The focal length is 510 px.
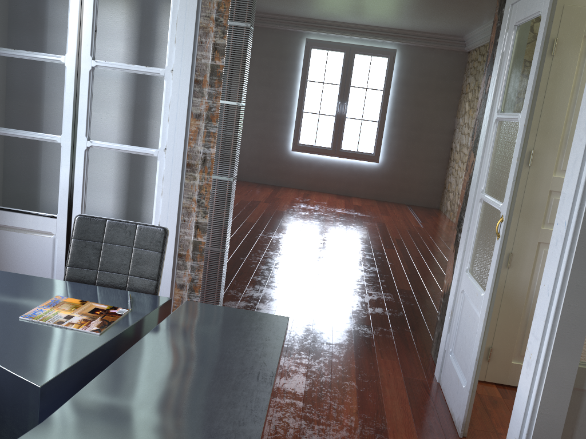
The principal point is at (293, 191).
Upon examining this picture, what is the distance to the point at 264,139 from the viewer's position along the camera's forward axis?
9.28 m

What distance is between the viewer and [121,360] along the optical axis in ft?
5.25

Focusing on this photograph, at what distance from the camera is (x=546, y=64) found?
9.13ft

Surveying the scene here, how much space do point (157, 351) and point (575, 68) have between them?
2569 mm

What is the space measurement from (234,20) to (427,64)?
691 centimetres

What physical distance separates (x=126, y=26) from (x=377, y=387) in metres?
2.57

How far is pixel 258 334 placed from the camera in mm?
1901

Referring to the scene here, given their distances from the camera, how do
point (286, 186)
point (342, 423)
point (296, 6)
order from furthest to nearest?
point (286, 186)
point (296, 6)
point (342, 423)

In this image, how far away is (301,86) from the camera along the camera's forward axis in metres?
8.96

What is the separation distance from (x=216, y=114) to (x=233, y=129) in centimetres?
13

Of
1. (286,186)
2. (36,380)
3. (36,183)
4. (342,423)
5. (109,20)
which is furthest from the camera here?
(286,186)

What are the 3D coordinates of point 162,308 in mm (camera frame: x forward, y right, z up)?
(2054, -530, -476)

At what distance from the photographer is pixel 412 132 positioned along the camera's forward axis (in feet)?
29.6

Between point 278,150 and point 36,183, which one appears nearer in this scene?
point 36,183

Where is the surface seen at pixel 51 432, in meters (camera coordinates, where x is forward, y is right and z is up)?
(1.24, -0.59, -0.59)

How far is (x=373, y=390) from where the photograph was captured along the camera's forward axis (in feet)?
9.38

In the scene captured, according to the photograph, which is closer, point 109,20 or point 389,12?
point 109,20

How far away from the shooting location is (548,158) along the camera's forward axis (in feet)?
9.37

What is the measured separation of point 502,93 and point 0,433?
2595mm

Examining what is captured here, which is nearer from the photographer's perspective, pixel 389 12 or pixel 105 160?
pixel 105 160

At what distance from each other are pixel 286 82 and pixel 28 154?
6334 millimetres

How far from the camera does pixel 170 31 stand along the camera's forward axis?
264 centimetres

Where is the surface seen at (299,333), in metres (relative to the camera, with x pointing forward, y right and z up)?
(3.45, 0.04, -0.97)
